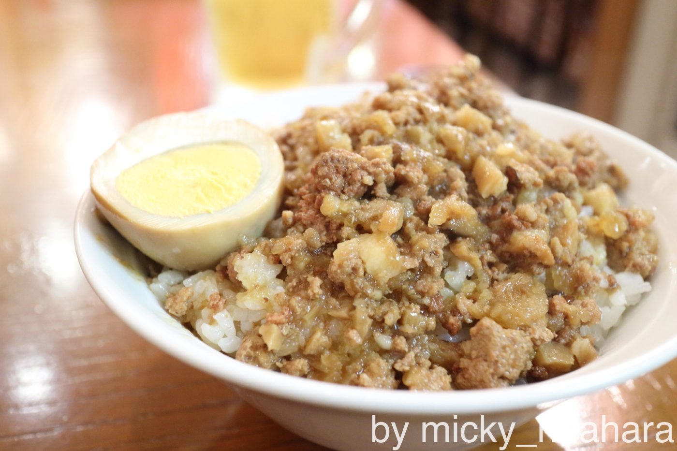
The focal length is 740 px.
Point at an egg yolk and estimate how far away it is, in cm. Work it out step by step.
Location: (191, 180)
Edges: (119, 191), (260, 168)
Span in the image = sqrt((260 - 119)**2 + (191 - 168)**2) = 143 px
Physical span ~ 3.7 cm
Depth = focal length * physical span / span in the image = 740 * 3.7 / 143 = 19.1 cm
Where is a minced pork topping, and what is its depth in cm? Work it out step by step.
Location: (429, 245)
Edges: (169, 296), (646, 211)
Span in the image = sqrt((646 - 169)**2 + (296 - 211)**2) = 485 px
Physical span ~ 11.8 cm
Depth = focal length * physical span / span in the image = 740 * 11.8 / 485 = 18.0 cm
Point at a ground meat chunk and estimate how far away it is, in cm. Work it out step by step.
Location: (350, 174)
Edges: (311, 170), (393, 178)
Span in the image = sqrt((393 - 311)**2 + (178 - 170)**2) = 82 px
Physical span ~ 2.0 cm
Depth = focal length * physical span / span in the image = 740 * 2.0 / 82 = 18.0 cm
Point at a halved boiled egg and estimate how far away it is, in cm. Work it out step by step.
Location: (189, 187)
Edges: (94, 196), (282, 176)
Span in the image = sqrt((282 - 94)**2 + (196 - 176)**2) = 189 px
Physical span ~ 4.9 cm
Depth = focal length * physical span / span in the image = 740 * 4.9 / 189 = 19.2 cm
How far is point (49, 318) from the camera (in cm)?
23.3
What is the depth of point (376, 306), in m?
0.171
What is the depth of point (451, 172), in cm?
19.0
